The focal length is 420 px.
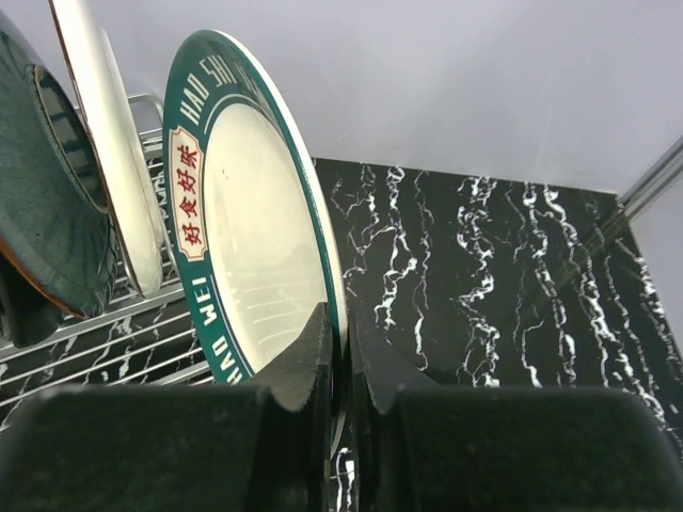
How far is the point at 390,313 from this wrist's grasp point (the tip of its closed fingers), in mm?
392

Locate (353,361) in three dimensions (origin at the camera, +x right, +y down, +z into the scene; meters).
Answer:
(0.002, 0.024, 0.099)

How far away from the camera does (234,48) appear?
145mm

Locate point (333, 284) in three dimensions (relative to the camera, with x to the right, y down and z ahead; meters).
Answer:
(-0.003, 0.007, 0.117)

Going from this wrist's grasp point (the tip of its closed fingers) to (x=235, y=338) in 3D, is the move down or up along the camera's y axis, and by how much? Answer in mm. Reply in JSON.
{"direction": "down", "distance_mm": 29}

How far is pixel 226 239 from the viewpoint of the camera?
246 millimetres

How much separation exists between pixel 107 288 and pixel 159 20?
0.39 meters

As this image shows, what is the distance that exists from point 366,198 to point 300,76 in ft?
0.64

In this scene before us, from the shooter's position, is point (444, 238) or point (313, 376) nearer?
point (313, 376)

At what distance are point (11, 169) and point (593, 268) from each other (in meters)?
0.66

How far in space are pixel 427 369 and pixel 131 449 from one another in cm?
49.4

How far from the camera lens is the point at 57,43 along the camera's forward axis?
530mm

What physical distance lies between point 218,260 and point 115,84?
0.362 ft

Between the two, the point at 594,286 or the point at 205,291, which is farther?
the point at 594,286

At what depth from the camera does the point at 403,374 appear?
0.09 m

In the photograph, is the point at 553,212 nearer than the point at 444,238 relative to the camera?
No

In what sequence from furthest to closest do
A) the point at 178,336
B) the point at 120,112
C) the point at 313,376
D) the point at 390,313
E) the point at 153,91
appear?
1. the point at 153,91
2. the point at 390,313
3. the point at 178,336
4. the point at 120,112
5. the point at 313,376

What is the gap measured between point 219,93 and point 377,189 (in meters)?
0.47

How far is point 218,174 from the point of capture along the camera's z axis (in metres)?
0.23

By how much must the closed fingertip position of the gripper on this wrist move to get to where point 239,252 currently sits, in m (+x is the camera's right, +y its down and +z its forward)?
(-0.058, -0.024, 0.088)

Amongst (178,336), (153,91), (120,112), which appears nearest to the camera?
(120,112)

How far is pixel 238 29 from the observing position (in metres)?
0.50

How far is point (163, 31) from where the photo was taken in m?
0.51

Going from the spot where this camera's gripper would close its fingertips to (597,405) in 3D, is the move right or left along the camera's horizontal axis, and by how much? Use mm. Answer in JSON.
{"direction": "right", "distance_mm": 22}

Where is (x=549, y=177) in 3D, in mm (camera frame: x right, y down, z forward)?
(332, -136, 679)

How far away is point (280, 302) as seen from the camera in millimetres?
210

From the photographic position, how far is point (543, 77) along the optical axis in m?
0.53
